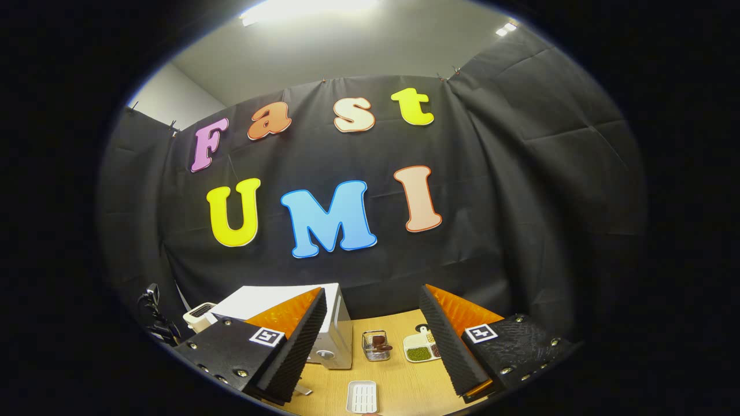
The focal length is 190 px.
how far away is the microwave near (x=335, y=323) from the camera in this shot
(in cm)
38.2

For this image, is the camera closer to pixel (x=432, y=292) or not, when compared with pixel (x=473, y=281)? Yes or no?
Yes.

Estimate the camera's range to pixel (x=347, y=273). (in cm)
71.5

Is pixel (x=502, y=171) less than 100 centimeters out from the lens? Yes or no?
Yes.

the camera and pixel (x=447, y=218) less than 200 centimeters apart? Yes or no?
Yes.

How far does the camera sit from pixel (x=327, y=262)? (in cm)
71.4

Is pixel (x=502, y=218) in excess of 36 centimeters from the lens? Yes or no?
Yes.

